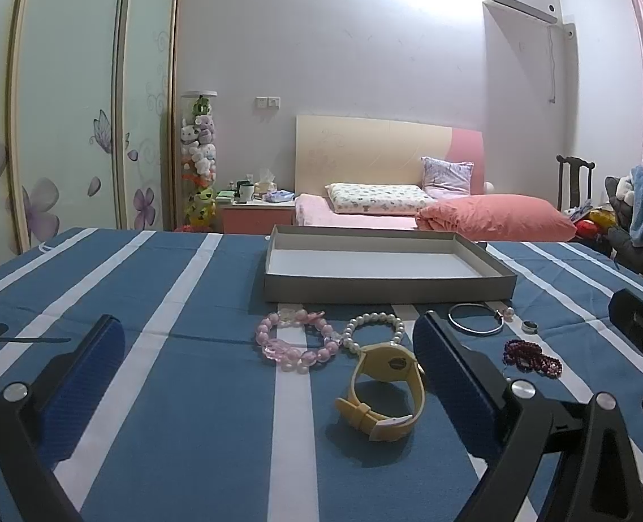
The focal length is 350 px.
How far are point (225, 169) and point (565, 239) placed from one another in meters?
2.17

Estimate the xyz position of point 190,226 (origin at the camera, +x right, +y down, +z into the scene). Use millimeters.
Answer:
(-869, -220, 2189)

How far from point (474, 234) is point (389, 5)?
1911 millimetres

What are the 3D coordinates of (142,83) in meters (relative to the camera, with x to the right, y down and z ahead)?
(-0.979, -0.977, 1.557)

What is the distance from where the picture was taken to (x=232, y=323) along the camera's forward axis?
13.44 inches

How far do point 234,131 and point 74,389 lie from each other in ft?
7.98

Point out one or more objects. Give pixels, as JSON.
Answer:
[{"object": "pink bead bracelet", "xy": [298, 348]}]

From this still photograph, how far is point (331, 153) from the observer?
2.33 m

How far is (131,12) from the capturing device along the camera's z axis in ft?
4.04

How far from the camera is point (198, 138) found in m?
2.05

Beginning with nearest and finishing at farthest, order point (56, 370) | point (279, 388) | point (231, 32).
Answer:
point (56, 370)
point (279, 388)
point (231, 32)

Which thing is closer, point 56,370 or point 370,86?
point 56,370

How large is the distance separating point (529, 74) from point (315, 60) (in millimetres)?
1935

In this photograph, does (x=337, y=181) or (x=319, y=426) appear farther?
(x=337, y=181)

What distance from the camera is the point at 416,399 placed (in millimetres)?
239

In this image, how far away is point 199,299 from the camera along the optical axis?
0.38 m

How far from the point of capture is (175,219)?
235.8 centimetres

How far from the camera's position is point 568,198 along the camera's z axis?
2.30 m
